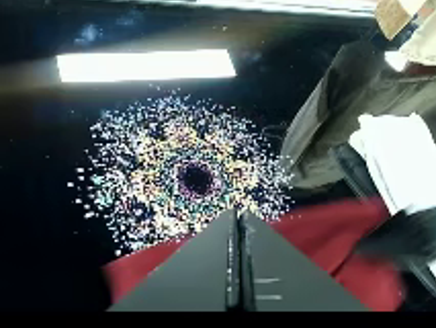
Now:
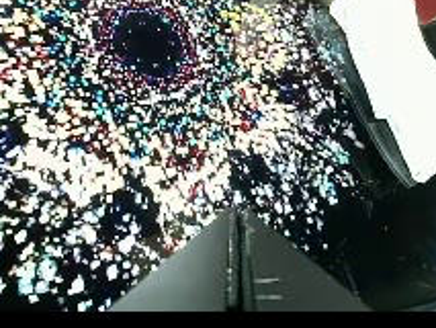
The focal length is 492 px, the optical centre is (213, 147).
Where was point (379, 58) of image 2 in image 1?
[398, 180]
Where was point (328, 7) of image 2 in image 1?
[347, 142]
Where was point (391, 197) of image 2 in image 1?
[424, 309]
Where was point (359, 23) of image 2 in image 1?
[376, 151]
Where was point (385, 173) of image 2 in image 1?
[415, 285]
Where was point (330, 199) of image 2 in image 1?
hidden
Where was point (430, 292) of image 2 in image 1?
out of view
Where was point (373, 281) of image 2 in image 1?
out of view
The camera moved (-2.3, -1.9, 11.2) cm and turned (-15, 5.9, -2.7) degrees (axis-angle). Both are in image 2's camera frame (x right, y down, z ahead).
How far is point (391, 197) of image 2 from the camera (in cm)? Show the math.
Match in image 1: (424, 309)
Lens distortion: small
Without the rotation = (424, 309) rotated by (15, -5.9, 2.7) degrees = (353, 179)
Parallax in x = 353 - 391 = -38 px
Pixels from centre = 353 - 213 = 140 px
Depth = (focal length × move right - pixels from centre × move ahead) / parallax = (492 × (-2.3) - 140 × 11.2) / (-38) = (-1131.6 - 1568) / (-38) = -2699.6 / (-38) = 71.0 cm
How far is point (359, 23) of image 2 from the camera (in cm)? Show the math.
Match in image 1: (376, 151)
Lens distortion: small
Without the rotation = (376, 151) rotated by (15, -5.9, 2.7) degrees = (328, 28)
Parallax in x = 328 - 359 = -31 px
Pixels from centre = 328 - 213 = 115 px
Depth = (focal length × move right - pixels from centre × move ahead) / parallax = (492 × (-2.3) - 115 × 11.2) / (-31) = (-1131.6 - 1288) / (-31) = -2419.6 / (-31) = 78.1 cm
